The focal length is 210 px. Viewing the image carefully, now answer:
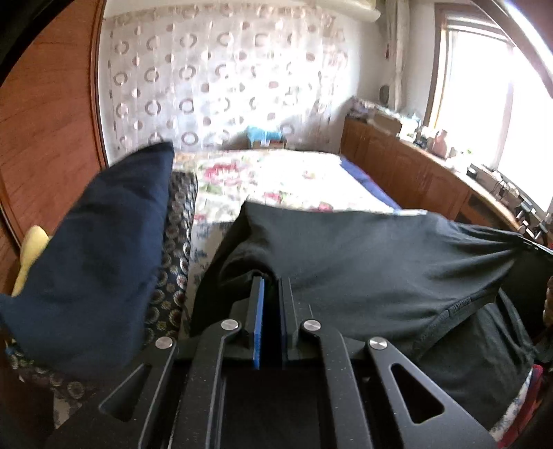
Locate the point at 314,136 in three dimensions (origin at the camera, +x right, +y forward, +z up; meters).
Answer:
(0.412, 1.870, 0.924)

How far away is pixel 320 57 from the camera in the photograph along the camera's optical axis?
1.381 m

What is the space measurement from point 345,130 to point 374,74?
28.97 inches

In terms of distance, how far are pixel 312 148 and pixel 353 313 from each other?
201.6cm

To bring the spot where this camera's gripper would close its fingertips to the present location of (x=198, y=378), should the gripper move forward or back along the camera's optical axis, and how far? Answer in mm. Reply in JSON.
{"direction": "back", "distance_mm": 80}

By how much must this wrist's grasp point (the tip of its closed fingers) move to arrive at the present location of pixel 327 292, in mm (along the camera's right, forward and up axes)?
(49, 48, -16)

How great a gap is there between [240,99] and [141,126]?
0.878 metres

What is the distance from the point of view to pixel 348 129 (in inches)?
71.88

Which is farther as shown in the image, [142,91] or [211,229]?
[142,91]

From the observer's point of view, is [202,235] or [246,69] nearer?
[202,235]

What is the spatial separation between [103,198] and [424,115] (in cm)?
214.7

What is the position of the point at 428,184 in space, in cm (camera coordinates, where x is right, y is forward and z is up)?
(106.1, 113.1, 33.0)

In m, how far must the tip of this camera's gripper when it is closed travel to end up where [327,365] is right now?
0.076

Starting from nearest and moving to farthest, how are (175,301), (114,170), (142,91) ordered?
(175,301) < (114,170) < (142,91)

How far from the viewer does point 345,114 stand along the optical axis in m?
1.799

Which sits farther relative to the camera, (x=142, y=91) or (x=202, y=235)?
(x=142, y=91)

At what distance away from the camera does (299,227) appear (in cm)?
24.2

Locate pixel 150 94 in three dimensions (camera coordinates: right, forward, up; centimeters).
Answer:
(-98.3, 127.0, 113.6)

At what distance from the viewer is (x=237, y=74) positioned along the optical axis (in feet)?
4.527

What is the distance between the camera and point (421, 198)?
1.211 meters

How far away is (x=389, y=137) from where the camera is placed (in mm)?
1380

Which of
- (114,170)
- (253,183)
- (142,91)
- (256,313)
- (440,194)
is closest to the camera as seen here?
(256,313)

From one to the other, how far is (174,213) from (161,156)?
0.075 meters

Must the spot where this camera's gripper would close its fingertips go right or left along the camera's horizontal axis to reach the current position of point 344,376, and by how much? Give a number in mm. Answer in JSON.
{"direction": "right", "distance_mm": 22}

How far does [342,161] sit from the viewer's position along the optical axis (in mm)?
1319

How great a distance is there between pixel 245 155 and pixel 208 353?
1242 mm

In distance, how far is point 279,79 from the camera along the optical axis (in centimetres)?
147.9
